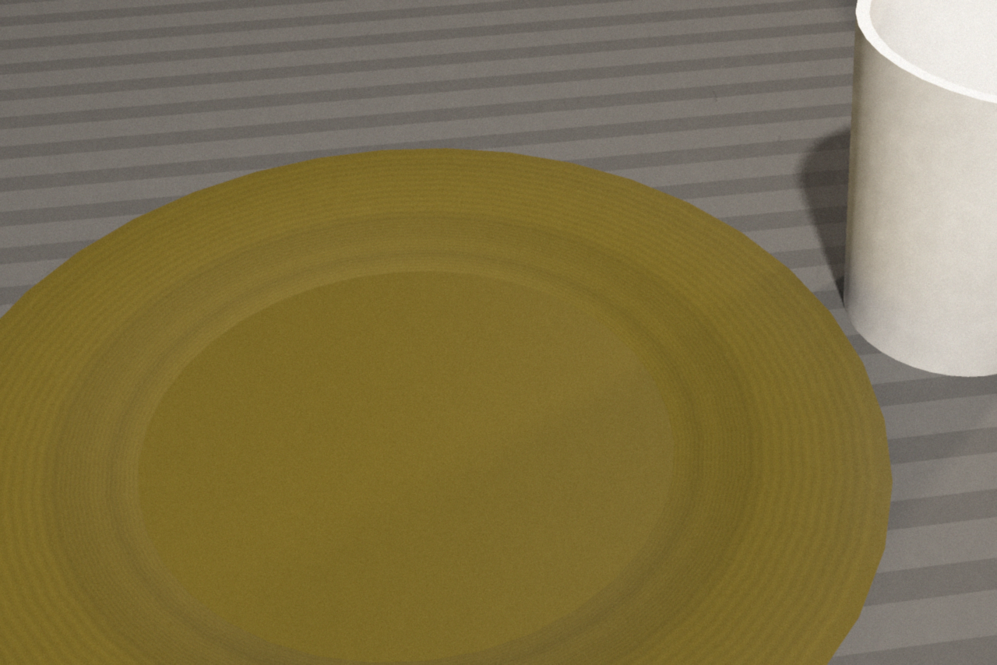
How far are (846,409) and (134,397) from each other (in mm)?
171

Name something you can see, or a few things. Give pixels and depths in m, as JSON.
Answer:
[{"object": "plate", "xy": [432, 431], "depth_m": 0.295}]

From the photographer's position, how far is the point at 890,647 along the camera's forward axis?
0.829 feet

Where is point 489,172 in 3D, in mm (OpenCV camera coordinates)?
(-3, -47, 363)

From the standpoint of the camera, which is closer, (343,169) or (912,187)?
(912,187)

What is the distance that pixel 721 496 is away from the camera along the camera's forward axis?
0.273m

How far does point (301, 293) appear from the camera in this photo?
336 mm

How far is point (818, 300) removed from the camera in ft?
1.032

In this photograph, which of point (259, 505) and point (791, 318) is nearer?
point (259, 505)

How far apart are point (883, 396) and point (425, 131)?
0.175m

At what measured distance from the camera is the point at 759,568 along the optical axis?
25.4 centimetres

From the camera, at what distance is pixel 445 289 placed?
336mm

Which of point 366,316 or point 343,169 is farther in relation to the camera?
point 343,169

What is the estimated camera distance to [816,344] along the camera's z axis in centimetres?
30.3

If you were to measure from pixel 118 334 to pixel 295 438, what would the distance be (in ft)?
0.190

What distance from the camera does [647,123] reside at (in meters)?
0.407

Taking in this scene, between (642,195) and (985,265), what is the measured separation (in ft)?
0.332

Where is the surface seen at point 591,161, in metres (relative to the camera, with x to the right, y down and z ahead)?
(0.030, -0.054, 0.390)
